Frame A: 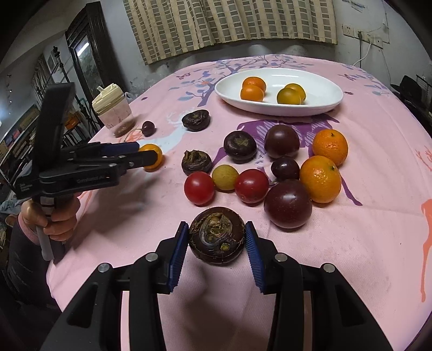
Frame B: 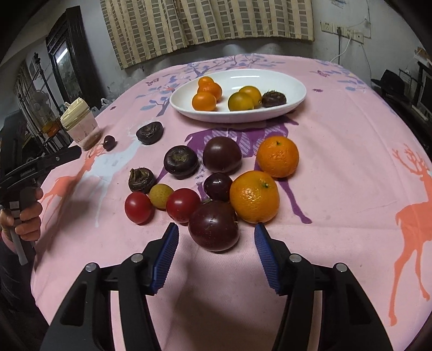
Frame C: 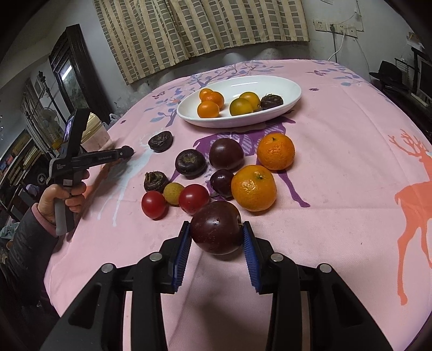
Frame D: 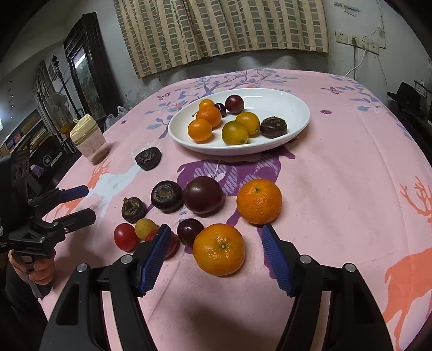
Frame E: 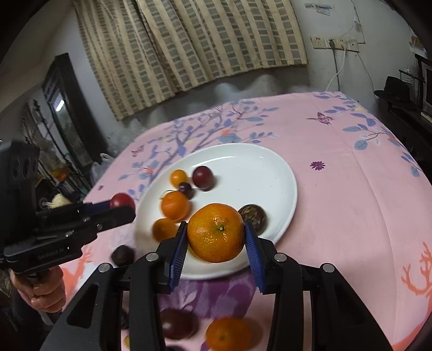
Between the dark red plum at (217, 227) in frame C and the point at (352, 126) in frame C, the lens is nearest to the dark red plum at (217, 227) in frame C.
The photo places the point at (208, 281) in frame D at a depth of 0.129 m.
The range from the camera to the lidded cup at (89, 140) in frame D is 0.309 m.
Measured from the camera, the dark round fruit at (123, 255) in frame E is 0.219 m away.
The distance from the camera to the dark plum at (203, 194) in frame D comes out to 0.162 m.
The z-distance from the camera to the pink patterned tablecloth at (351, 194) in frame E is 0.176 m.
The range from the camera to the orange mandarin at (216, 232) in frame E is 0.103 m.
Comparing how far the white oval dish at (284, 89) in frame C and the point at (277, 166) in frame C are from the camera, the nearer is the point at (277, 166) in frame C.
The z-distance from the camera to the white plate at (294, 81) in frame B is 0.264 m.
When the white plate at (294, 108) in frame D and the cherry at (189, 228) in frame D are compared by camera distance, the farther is the white plate.
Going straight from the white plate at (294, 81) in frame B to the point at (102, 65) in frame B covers 1.711 m.
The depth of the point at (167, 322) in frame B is 0.092 m.
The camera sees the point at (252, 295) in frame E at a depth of 0.144 m.
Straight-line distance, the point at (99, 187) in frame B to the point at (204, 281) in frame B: 0.211 m.
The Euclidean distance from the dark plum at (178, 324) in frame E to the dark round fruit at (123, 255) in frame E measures 0.154 m.
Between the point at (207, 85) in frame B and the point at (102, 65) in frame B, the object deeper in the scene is the point at (102, 65) in frame B.
